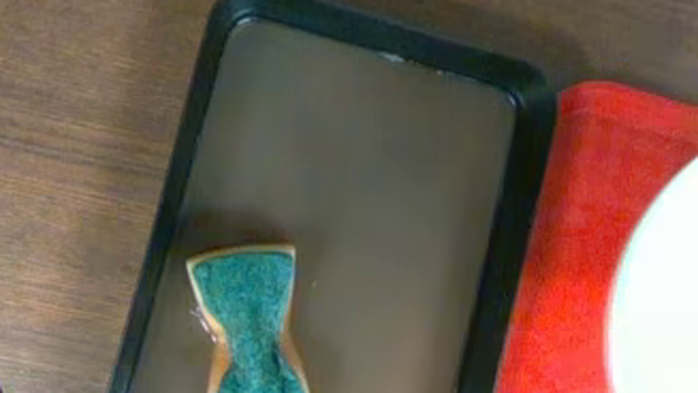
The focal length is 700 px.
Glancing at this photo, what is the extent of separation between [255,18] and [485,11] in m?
0.136

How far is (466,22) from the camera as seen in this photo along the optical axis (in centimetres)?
40.3

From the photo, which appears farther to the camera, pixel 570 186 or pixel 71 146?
pixel 570 186

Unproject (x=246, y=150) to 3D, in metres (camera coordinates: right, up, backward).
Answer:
(-0.055, 0.025, -0.377)

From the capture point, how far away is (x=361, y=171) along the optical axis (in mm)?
387

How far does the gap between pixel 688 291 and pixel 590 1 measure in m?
0.203

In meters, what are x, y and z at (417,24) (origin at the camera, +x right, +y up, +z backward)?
(0.040, 0.100, -0.399)

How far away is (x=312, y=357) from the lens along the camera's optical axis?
0.380 metres

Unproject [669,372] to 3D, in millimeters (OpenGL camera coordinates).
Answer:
(133, -73, -288)

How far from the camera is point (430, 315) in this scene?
391 mm

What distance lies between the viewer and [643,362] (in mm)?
284

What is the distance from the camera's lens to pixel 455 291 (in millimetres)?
393

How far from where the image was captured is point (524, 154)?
391 mm

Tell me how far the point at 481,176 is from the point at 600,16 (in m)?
0.127

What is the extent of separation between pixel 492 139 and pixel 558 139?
0.134ft

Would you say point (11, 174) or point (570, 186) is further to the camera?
point (570, 186)

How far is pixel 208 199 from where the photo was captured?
1.224 ft

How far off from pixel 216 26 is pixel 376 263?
0.153 meters

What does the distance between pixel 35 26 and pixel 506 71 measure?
25.5 centimetres

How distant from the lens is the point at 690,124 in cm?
41.2
